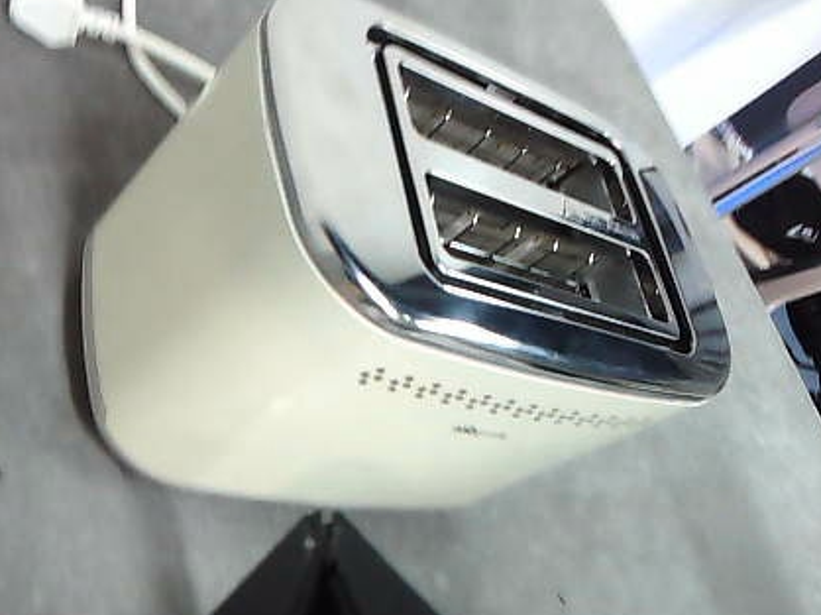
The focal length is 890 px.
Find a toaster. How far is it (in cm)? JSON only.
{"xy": [393, 281], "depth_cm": 27.6}
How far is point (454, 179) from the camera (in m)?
0.33
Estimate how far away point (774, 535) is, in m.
0.75
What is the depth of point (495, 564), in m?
0.53
